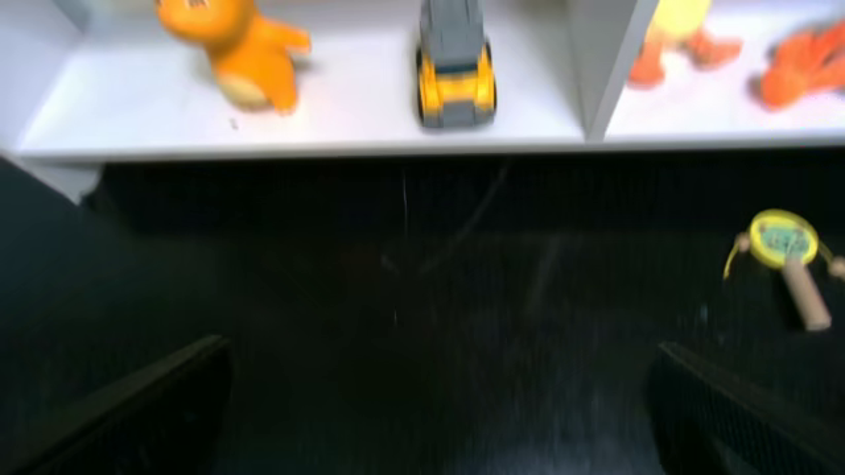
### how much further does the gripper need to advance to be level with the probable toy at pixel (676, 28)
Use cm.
32.1 cm

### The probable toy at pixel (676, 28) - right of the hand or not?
yes

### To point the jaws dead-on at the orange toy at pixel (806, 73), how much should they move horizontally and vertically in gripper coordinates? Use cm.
right 27.8 cm, up 4.2 cm

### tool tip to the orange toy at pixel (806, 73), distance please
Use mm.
405 mm

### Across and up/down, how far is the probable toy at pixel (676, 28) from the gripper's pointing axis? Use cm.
right 19.0 cm, up 7.3 cm

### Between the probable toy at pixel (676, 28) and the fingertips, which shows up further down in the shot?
the fingertips

